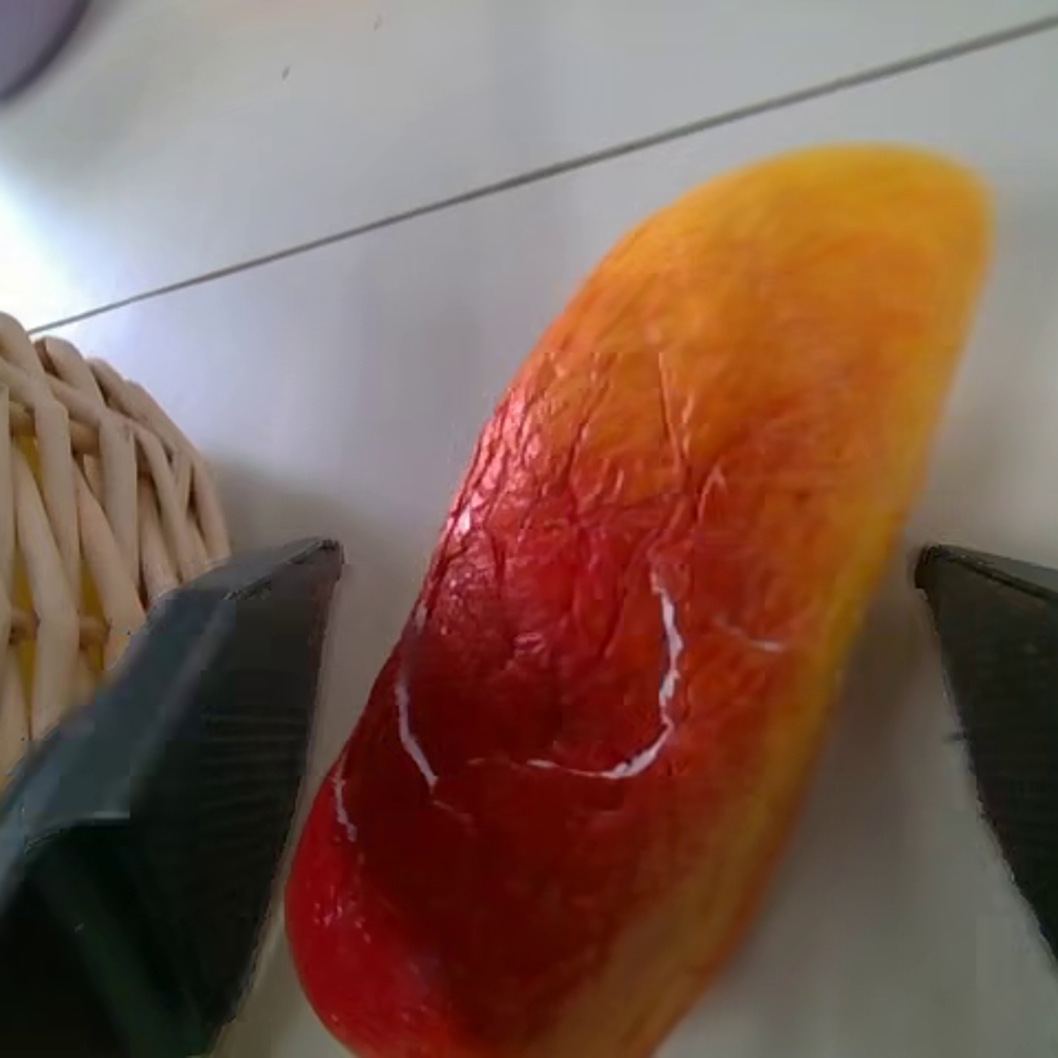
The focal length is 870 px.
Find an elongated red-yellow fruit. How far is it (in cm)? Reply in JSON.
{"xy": [642, 640], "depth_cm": 7.5}
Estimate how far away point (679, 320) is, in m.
0.084
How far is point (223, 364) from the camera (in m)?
0.187
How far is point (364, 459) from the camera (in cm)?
15.2
